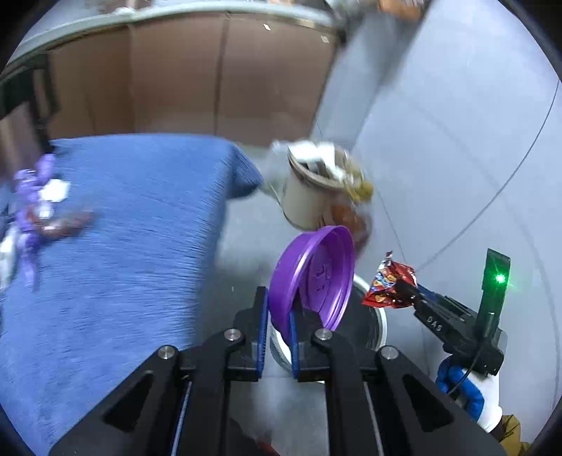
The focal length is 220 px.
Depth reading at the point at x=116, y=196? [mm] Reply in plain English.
Somewhere near 213 mm.

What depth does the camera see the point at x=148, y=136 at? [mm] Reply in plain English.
About 303 mm from the camera.

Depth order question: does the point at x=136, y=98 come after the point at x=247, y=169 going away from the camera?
Yes.

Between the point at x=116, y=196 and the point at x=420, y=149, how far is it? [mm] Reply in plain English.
approx 612 mm

